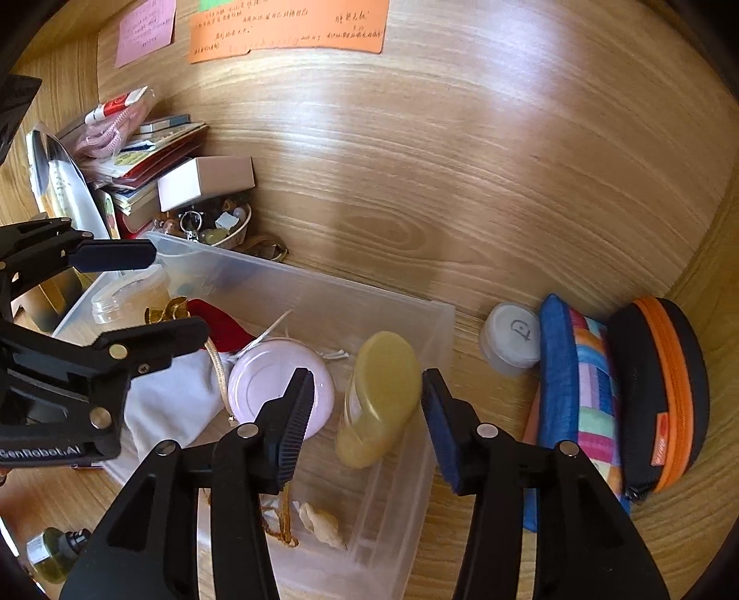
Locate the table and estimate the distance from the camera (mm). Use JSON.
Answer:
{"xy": [462, 162], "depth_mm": 183}

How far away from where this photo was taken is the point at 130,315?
136mm

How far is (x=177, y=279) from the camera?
8.78 inches

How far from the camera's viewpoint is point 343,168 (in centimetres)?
21.8

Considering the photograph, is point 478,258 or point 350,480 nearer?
point 350,480

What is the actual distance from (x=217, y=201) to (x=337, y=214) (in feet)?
0.388

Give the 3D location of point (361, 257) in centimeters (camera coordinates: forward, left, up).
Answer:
(27.3, 0.3, 4.8)

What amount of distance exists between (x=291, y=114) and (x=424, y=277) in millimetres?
192

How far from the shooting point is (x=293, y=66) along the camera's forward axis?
0.163 m

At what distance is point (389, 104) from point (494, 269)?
16.3 centimetres

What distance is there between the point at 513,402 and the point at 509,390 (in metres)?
0.012

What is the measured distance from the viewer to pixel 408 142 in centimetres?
18.7

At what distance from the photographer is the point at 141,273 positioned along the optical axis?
6.09 inches

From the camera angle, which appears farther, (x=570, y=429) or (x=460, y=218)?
(x=460, y=218)

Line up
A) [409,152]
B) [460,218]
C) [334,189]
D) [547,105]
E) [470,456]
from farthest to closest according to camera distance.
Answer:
[334,189], [460,218], [409,152], [547,105], [470,456]

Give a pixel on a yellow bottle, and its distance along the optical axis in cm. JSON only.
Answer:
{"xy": [379, 397], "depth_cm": 9.2}

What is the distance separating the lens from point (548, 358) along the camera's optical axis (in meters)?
0.185

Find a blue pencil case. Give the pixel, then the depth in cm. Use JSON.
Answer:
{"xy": [578, 393], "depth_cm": 14.6}

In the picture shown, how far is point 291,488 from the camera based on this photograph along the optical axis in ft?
0.494

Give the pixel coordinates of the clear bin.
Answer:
(416, 323)

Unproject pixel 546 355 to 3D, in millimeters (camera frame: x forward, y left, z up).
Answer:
(189, -142, -38)
